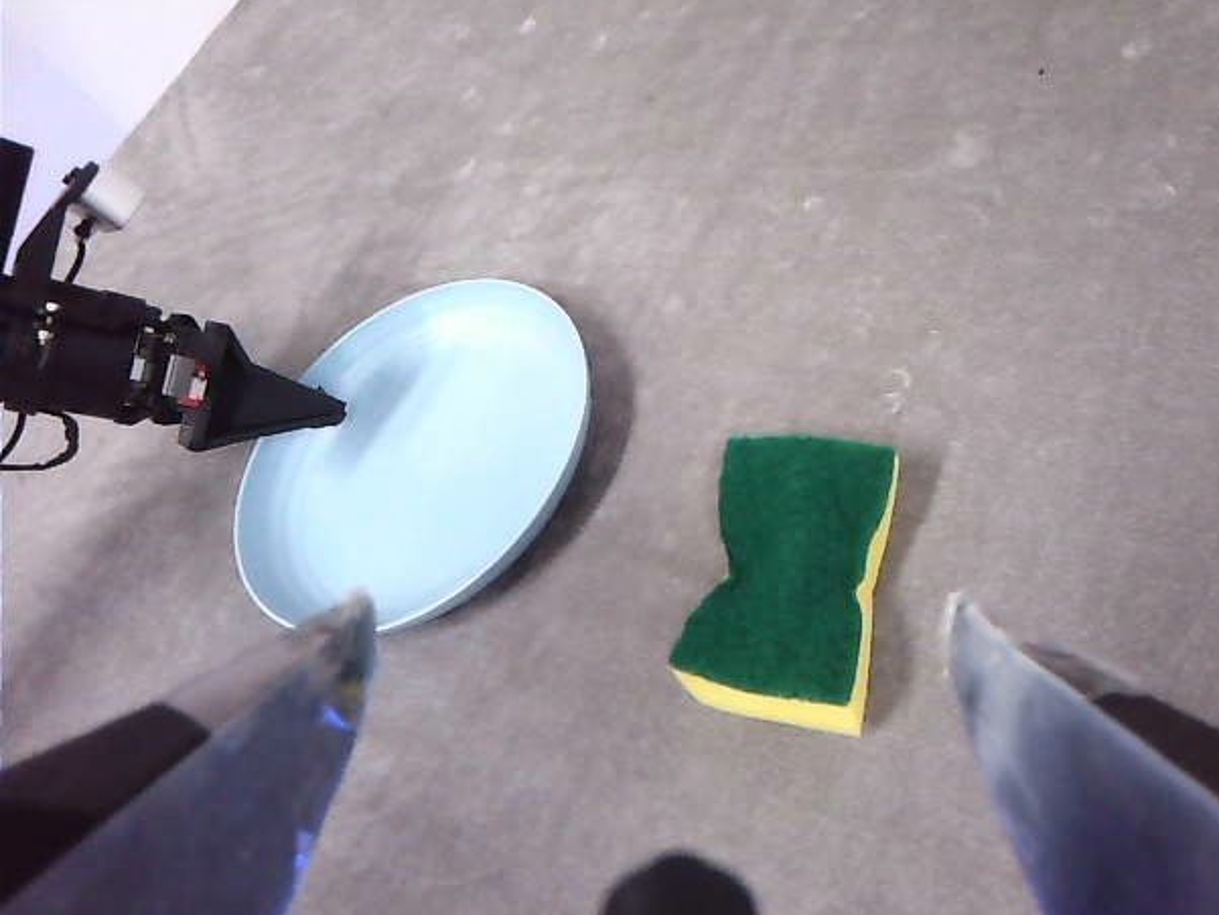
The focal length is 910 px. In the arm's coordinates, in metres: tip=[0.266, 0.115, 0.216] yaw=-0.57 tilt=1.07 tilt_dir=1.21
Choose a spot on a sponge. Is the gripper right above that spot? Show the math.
Sponge: at (790, 575)
Spot straight below the gripper: (888, 912)
Offset right in the image ~ -0.013 m
Offset up in the image ~ 0.100 m
Image right, in the arm's axes = (cos(yaw), sin(yaw)) = (cos(-0.57), sin(-0.57)) = (0.842, -0.540)
Image up, in the arm's axes = (-sin(yaw), cos(yaw)) = (0.540, 0.842)
Move = offset right * image right + offset up * image up = -0.013 * (0.842, -0.540) + 0.100 * (0.540, 0.842) = (0.043, 0.091) m
New position = tip + move = (0.266, 0.115) + (0.043, 0.091) = (0.309, 0.206) m
Length of the move = sqrt(0.043**2 + 0.091**2) = 0.101 m
Lined up (within 0.02 m)? 0.101 >= 0.02, so no
